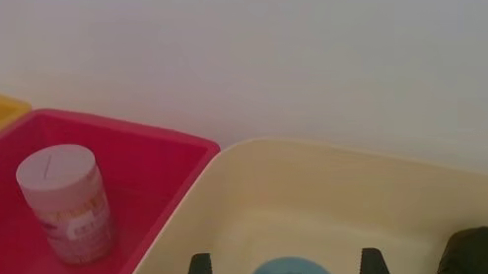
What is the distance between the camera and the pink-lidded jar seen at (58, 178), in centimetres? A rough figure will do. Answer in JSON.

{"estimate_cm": 25}

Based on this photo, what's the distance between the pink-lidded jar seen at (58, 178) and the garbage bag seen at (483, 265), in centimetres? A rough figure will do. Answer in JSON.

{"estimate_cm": 29}

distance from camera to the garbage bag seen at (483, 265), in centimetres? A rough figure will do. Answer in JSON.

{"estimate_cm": 27}

